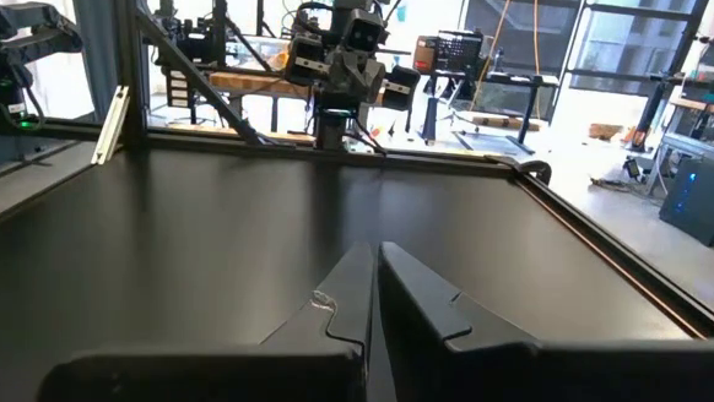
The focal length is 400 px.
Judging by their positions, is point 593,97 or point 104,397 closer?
point 104,397

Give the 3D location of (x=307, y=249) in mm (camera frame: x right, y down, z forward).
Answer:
(-57, 55, 447)

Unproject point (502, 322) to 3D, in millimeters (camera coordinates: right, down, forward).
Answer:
(24, 20, 66)

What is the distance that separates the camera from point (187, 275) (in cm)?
37.7

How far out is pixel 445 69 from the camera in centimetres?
295.1

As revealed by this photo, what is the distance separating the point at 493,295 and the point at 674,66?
4.407m

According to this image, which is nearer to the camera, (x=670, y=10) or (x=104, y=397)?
(x=104, y=397)

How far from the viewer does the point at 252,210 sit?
1.696 feet

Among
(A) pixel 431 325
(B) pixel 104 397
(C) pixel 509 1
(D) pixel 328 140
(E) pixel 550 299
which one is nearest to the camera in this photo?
(B) pixel 104 397

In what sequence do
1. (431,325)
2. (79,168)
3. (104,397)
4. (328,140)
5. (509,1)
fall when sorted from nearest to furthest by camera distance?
1. (104,397)
2. (431,325)
3. (79,168)
4. (328,140)
5. (509,1)

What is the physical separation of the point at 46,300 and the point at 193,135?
48.4 centimetres

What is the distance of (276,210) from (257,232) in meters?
0.063

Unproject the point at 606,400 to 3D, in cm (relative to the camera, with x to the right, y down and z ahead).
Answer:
(2.2, 1.8, 3.6)

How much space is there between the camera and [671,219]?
2795 mm

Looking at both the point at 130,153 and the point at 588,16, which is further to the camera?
the point at 588,16

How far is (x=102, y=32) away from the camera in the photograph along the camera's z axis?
2.325ft

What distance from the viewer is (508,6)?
11.204ft

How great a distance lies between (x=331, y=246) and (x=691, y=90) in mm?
3621

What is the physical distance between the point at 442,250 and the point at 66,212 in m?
0.451

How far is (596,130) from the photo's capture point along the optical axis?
3715 mm

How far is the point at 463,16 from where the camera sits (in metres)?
3.371

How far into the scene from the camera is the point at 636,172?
3.352 m

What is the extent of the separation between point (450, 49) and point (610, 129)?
1.864 metres
